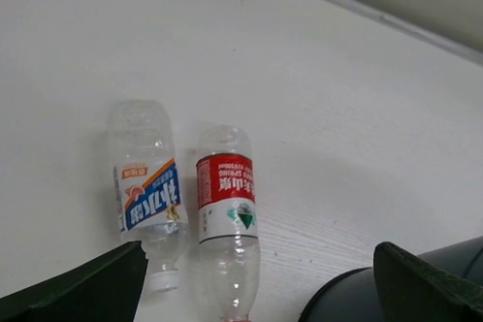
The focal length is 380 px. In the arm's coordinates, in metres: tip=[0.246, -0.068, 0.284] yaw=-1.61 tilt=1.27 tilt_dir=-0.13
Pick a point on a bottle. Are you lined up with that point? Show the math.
Bottle: at (226, 192)
Going straight down, the gripper lands at: (194, 314)
Offset right in the image ≈ 0.019 m
Offset up in the image ≈ 0.118 m
Image right, in the arm's axes = (cos(yaw), sin(yaw)) = (cos(-1.61), sin(-1.61)) = (-0.039, -0.999)
Image up, in the arm's axes = (-sin(yaw), cos(yaw)) = (0.999, -0.039)
Move = offset right × image right + offset up × image up = 0.019 × (-0.039, -0.999) + 0.118 × (0.999, -0.039) = (0.117, -0.024) m
Goal = tip + move = (0.246, -0.068) + (0.117, -0.024) = (0.363, -0.092) m
Length of the move = √(0.117² + (-0.024)²) = 0.119 m
Lined up (within 0.02 m)? 0.119 ≥ 0.02, so no
